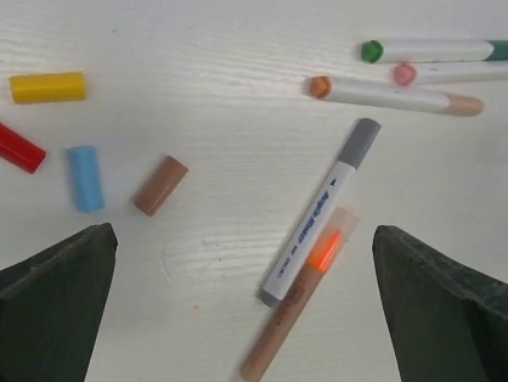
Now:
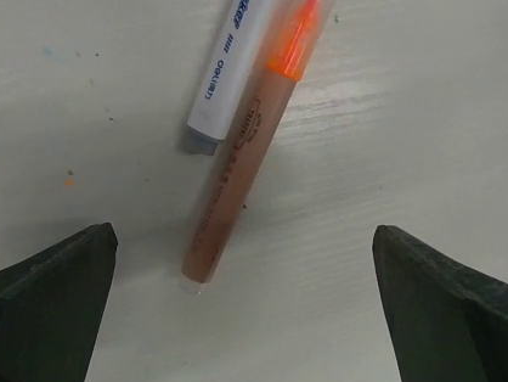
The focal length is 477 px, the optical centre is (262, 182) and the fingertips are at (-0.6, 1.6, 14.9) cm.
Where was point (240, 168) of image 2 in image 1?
[287, 317]
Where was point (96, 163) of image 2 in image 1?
[211, 304]
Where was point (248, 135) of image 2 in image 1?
[295, 299]
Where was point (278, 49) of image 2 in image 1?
[318, 255]
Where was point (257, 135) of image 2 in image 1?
[300, 300]
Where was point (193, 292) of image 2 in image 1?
out of view
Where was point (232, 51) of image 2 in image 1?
[296, 254]
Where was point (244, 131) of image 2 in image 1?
[293, 297]
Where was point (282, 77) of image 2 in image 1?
[317, 270]
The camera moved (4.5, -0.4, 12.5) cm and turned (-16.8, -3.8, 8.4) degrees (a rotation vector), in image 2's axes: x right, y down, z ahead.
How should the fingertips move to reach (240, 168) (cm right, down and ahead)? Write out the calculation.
Same point in image 1: (287, 317)
Lens distortion: small
With the camera's turn undone = (287, 317) rotated by (16.8, 3.8, -8.4) degrees = (326, 167)
Disparity in x = 326 − 240 = 86 px
Pixels from centre = 326 − 262 = 64 px
Depth = (focal length × move right − pixels from centre × move ahead) / disparity = (477 × 4.5 − 64 × 12.5) / 86 = (2146.5 − 800) / 86 = 1346.5 / 86 = 15.7 cm
Right of the camera = (x − centre x) × depth / focal length = (240 − 262) × 15.7 / 477 = -0.7 cm
Down from the camera = (y − centre y) × depth / focal length = (168 − 182) × 15.7 / 477 = -0.5 cm
From the fingertips = (right, down, depth) − fingertips = (-0.7, -0.5, 15.7) − (-0.6, 1.6, 14.9) = (-0.1, -2.1, 0.8) cm
Would the fingertips close on that exact spot? no
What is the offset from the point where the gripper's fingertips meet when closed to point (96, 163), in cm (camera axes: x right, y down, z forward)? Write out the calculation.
Same point in image 1: (211, 304)
Lens distortion: small
With the camera's turn undone = (211, 304) rotated by (16.8, 3.8, -8.4) degrees = (252, 165)
Disparity in x = 252 − 96 = 156 px
Pixels from centre = 252 − 262 = -10 px
Depth = (focal length × move right − pixels from centre × move ahead) / disparity = (477 × 4.5 − (-10) × 12.5) / 156 = (2146.5 − (-125)) / 156 = 2271.5 / 156 = 14.6 cm
Right of the camera = (x − centre x) × depth / focal length = (96 − 262) × 14.6 / 477 = -5.1 cm
Down from the camera = (y − centre y) × depth / focal length = (163 − 182) × 14.6 / 477 = -0.6 cm
From the fingertips = (right, down, depth) − fingertips = (-5.1, -0.6, 14.6) − (-0.6, 1.6, 14.9) = (-4.5, -2.2, -0.3) cm
Would the fingertips close on that exact spot? maybe
